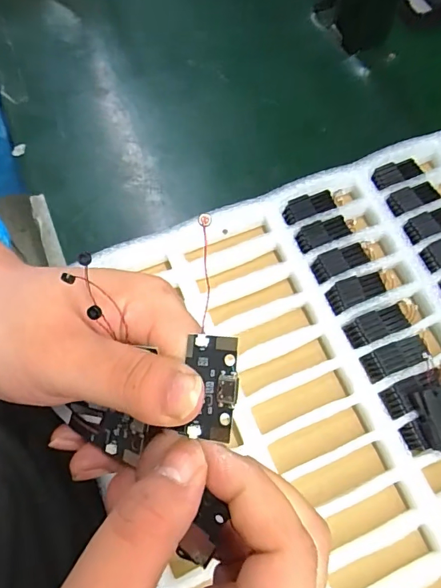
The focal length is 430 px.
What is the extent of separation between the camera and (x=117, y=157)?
1.326ft

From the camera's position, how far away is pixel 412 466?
0.264 m

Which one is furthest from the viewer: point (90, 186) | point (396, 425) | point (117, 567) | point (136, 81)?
point (136, 81)

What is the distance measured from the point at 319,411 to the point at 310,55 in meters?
0.384

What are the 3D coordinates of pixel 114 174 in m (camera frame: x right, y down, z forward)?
(-0.098, -0.110, 0.400)

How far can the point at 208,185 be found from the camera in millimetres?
400

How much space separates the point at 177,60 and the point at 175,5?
88mm

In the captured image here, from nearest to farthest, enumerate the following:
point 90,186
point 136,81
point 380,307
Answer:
point 380,307 < point 90,186 < point 136,81

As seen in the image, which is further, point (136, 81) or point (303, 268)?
point (136, 81)

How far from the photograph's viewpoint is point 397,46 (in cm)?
46.4

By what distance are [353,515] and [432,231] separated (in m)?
0.206

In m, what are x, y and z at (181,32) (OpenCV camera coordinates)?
(-0.042, -0.287, 0.474)

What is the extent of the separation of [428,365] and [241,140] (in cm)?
26.7

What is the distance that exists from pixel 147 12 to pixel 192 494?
527 mm

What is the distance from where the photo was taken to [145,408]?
14.3cm

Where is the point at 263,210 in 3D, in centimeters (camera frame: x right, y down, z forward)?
(3.2, -6.3, 32.6)

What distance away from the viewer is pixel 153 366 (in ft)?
0.484

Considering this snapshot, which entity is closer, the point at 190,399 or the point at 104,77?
the point at 190,399

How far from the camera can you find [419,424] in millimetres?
270

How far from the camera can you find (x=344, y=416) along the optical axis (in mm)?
292

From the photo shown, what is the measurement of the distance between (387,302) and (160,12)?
0.420m

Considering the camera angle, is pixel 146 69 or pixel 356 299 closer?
pixel 356 299

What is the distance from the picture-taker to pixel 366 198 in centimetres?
33.2
